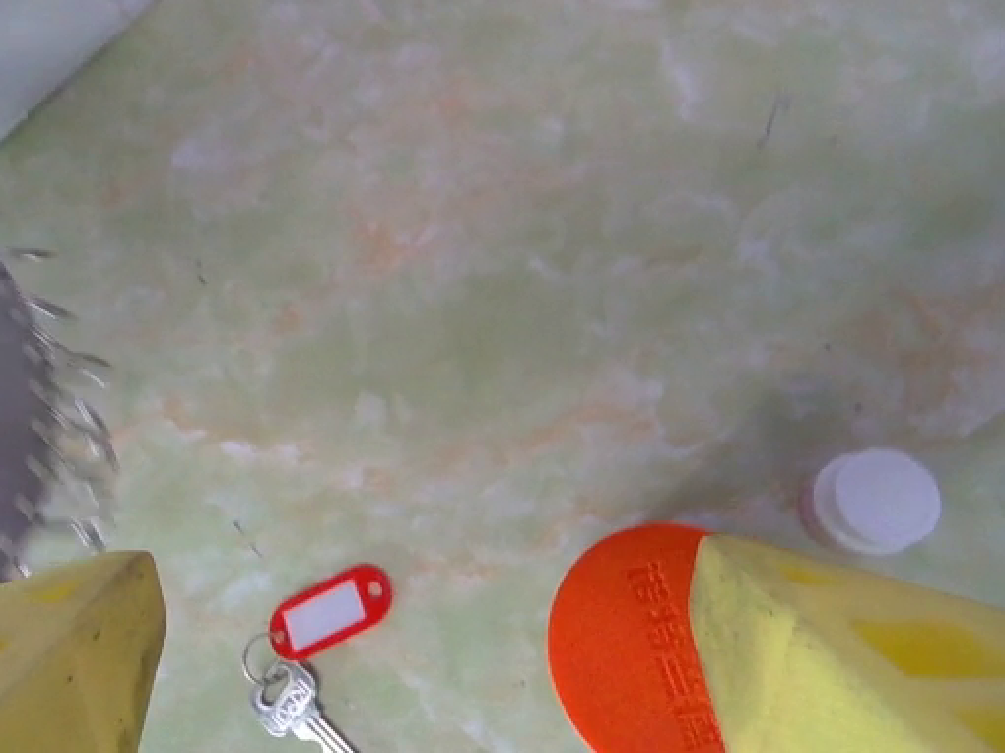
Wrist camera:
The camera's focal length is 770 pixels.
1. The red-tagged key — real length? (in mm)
49mm.
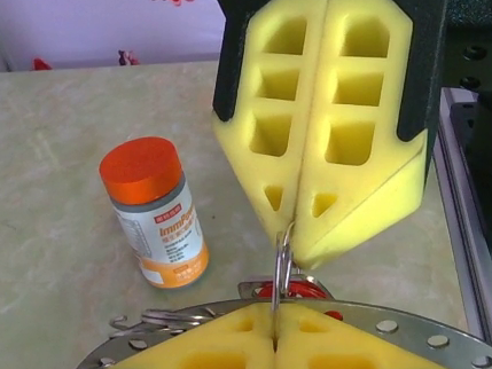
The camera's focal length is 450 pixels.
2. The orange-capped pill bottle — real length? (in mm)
114mm.
